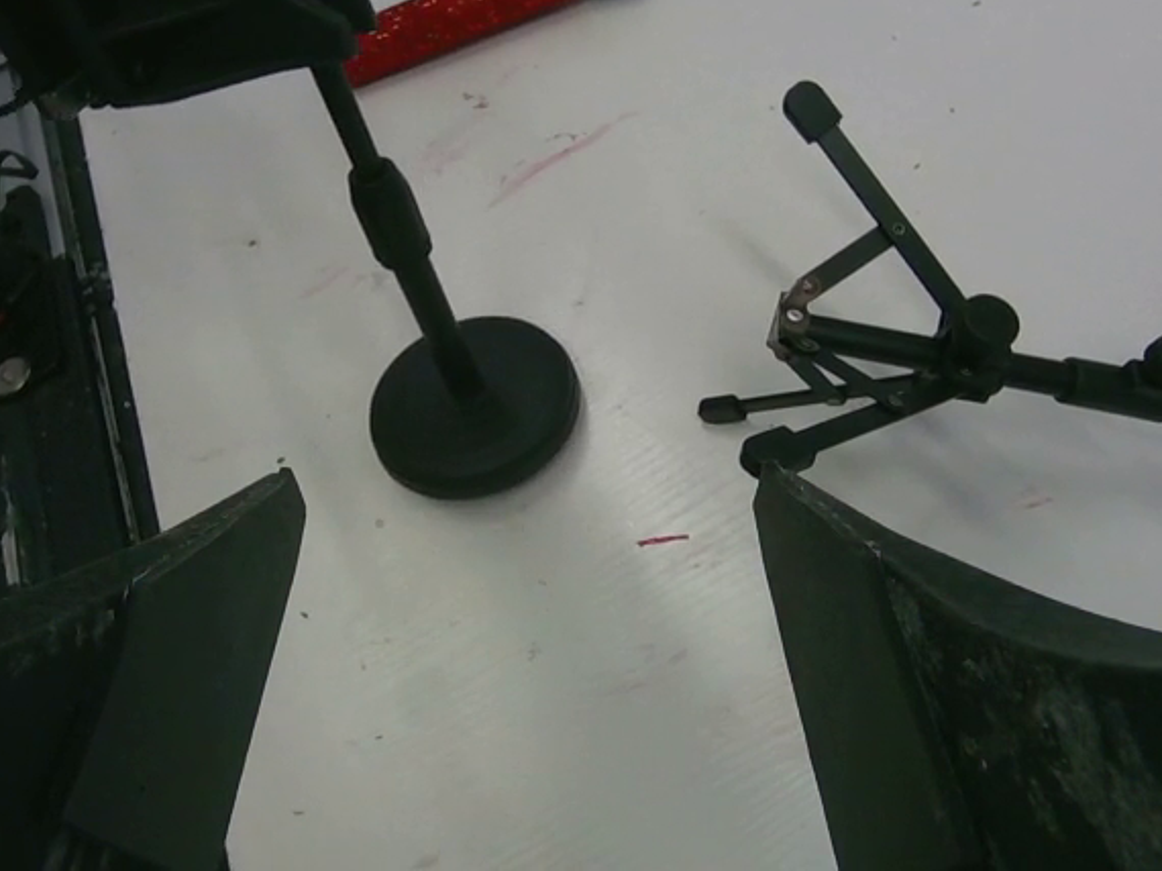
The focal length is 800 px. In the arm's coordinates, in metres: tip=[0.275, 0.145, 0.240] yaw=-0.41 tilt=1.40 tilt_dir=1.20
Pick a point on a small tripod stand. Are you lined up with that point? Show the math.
Small tripod stand: pixel (969, 362)
Where the gripper would land if lowered straight down: (661, 691)
Offset right in the image ≈ 0.129 m
Offset up in the image ≈ 0.095 m
Image right, in the arm's axes = (cos(yaw), sin(yaw)) = (cos(-0.41), sin(-0.41)) = (0.917, -0.399)
Image up, in the arm's axes = (-sin(yaw), cos(yaw)) = (0.399, 0.917)
Move = offset right × image right + offset up × image up = 0.129 × (0.917, -0.399) + 0.095 × (0.399, 0.917) = (0.156, 0.036) m
Target = tip + move = (0.275, 0.145) + (0.156, 0.036) = (0.431, 0.181) m
Distance to move = √(0.156² + 0.036²) = 0.160 m
Lined up (within 0.02 m)? 0.160 ≥ 0.02, so no
